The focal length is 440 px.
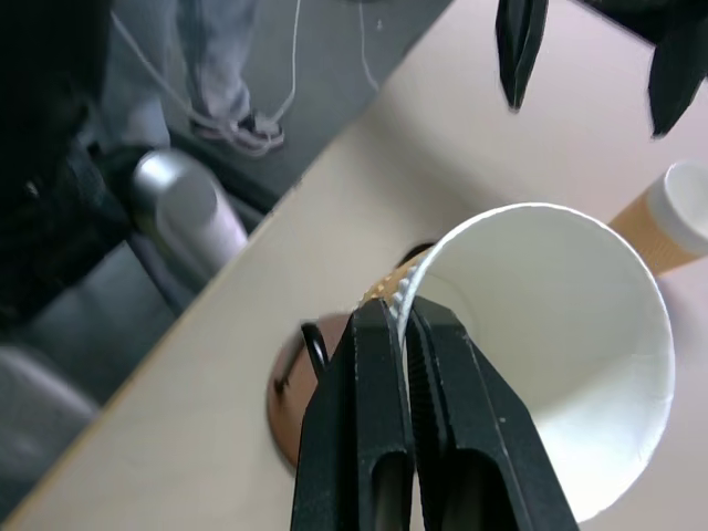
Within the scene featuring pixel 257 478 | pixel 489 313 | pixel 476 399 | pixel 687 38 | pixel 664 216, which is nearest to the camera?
pixel 476 399

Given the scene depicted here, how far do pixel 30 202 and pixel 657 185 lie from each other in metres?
0.45

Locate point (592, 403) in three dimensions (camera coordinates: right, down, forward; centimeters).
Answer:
(6.5, 3.7, 11.5)

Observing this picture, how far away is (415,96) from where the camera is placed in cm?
41.1

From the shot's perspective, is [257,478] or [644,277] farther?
[257,478]

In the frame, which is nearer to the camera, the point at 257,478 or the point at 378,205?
the point at 257,478

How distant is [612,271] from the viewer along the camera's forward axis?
105mm

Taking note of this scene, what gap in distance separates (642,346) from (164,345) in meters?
0.24

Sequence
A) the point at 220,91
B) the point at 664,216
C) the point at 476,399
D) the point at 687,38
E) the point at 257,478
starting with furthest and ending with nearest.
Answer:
the point at 220,91, the point at 664,216, the point at 257,478, the point at 687,38, the point at 476,399

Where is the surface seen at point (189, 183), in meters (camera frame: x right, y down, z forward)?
(-0.156, -0.081, 0.429)

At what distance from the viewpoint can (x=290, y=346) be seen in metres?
0.28

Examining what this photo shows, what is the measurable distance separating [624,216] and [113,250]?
0.44m

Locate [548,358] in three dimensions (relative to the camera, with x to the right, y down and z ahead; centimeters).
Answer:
(6.0, 2.8, 13.0)

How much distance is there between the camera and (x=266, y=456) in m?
0.25

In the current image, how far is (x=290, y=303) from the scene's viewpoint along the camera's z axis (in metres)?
0.29

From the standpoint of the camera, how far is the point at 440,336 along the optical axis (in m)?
0.07

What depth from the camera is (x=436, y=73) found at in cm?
43.5

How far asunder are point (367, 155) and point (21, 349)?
0.33 metres

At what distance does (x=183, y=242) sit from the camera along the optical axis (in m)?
0.45

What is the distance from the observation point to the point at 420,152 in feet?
1.25

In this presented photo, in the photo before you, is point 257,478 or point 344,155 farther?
point 344,155

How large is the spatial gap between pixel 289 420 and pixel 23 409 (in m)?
0.26
